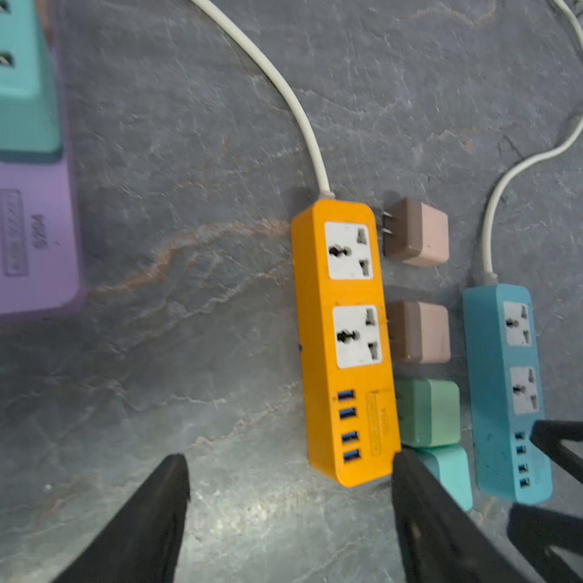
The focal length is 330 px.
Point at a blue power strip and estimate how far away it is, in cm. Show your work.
Location: (512, 466)
Opposite edges: (470, 398), (542, 391)
Size in the image = sqrt((542 - 470)**2 + (398 - 391)**2) = 72 px
Physical size ~ 5.7 cm
Distance = focal length * physical size / size in the image = 330 * 5.7 / 72 = 26.1 cm
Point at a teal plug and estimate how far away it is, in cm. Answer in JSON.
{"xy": [428, 399], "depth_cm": 22.2}
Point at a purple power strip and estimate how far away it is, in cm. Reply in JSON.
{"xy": [30, 233], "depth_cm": 13.7}
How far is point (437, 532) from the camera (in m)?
0.065
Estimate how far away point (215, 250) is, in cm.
20.2
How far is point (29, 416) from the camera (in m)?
0.152
